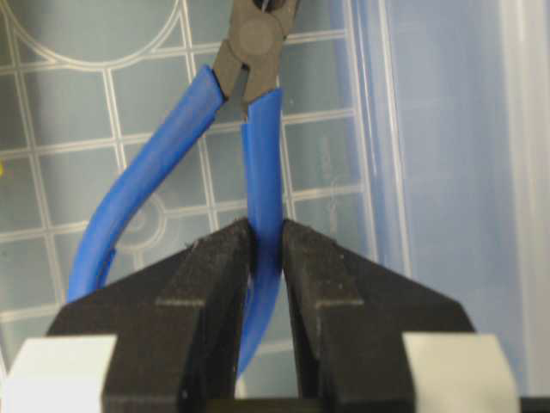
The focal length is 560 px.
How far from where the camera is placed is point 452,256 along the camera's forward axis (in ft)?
0.642

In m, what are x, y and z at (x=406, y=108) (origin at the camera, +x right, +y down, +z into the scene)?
(0.045, -0.035, 0.186)

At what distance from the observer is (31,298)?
0.182m

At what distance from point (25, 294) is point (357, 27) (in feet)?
0.454

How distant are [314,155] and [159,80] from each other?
0.055 meters

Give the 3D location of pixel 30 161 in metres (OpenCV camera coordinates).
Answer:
(-0.076, -0.017, 0.176)

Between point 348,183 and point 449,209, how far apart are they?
3.7cm

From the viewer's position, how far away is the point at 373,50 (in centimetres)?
18.3

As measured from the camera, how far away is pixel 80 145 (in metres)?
0.177

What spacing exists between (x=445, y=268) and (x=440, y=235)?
1.2cm

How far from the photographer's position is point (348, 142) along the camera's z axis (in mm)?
186

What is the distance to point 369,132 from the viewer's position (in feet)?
0.610

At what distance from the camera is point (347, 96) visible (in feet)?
0.602

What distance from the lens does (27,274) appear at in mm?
181

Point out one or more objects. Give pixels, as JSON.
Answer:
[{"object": "nipper", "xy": [259, 129]}]
